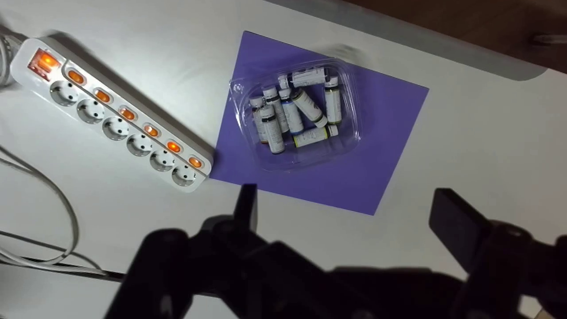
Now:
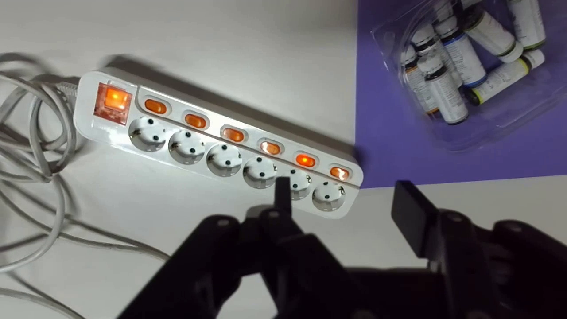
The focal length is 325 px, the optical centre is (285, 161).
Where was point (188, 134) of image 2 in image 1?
[95, 103]
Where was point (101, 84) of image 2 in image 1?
[39, 49]
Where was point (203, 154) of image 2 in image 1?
[101, 119]
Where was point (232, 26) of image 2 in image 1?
[149, 42]
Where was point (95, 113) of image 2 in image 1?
[29, 66]
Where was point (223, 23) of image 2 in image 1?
[144, 38]
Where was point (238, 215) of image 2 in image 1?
[120, 171]
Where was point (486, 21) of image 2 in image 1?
[302, 98]
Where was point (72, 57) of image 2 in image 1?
[24, 20]
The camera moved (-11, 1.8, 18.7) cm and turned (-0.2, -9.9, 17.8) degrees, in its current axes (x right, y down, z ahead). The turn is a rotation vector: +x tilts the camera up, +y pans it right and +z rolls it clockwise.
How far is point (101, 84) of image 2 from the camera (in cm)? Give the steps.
Same point in image 1: (39, 49)
Lens distortion: small
Without the rotation = (39, 49) rotated by (0.2, 9.9, -17.8) degrees = (98, 124)
Parallax in y = 124 − 84 = 40 px
Pixels from centre = 124 − 161 = -37 px
Depth = (focal length × move down − pixels from centre × move ahead) ÷ parallax = (325 × 1.8 − (-37) × 18.7) ÷ 40 = (585 − (-691.9)) ÷ 40 = 1276.9 ÷ 40 = 31.9 cm
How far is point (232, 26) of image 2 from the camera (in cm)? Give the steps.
Same point in image 1: (149, 42)
Lens distortion: small
Without the rotation = (149, 42) rotated by (0.2, 9.9, -17.8) degrees = (183, 84)
Parallax in y = 84 − 26 = 58 px
Pixels from centre = 84 − 161 = -77 px
Depth = (focal length × move down − pixels from centre × move ahead) ÷ parallax = (325 × 1.8 − (-77) × 18.7) ÷ 58 = (585 − (-1439.9)) ÷ 58 = 2024.9 ÷ 58 = 34.9 cm
